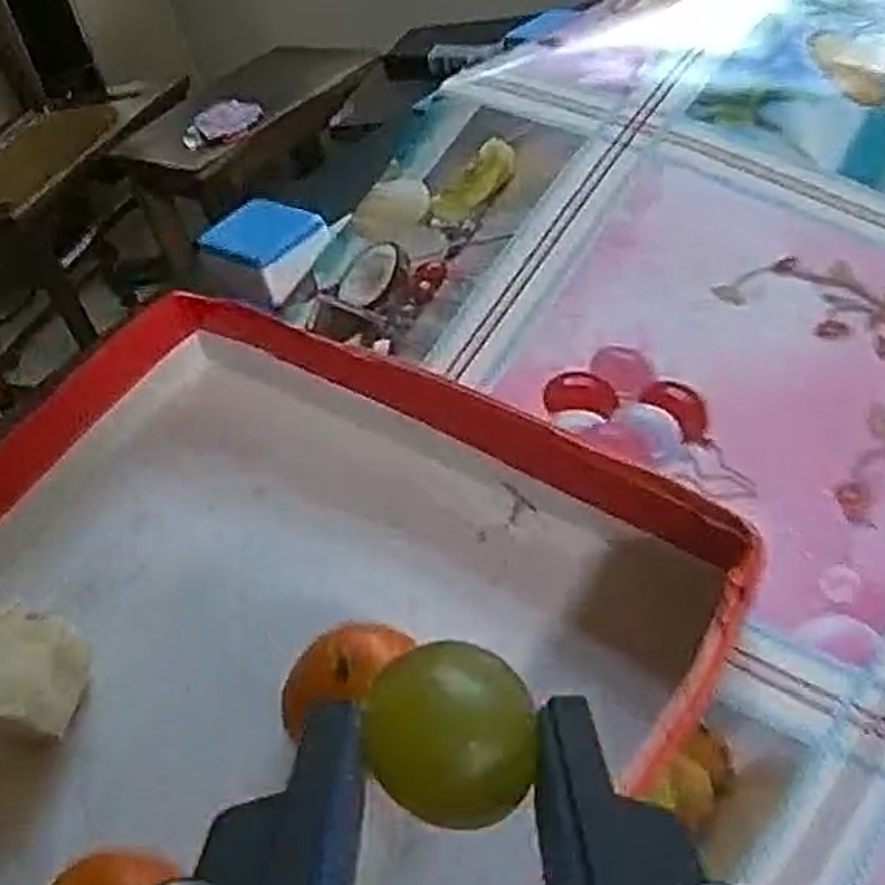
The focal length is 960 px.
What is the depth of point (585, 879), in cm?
8.8
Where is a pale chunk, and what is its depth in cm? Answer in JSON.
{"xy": [17, 670], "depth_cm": 20.7}
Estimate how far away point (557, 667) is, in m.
0.21
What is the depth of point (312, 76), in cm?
127.1
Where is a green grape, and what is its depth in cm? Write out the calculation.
Pixel: (448, 712)
Edge pixels: (449, 642), (449, 828)
Size in the image = 828 - 642 = 186 px
Actual size ≈ 2.4 cm
Depth = focal length · actual size / size in the image = 960 · 2.4 / 186 = 12.4 cm
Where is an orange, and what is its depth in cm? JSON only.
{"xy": [95, 879], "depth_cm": 16.8}
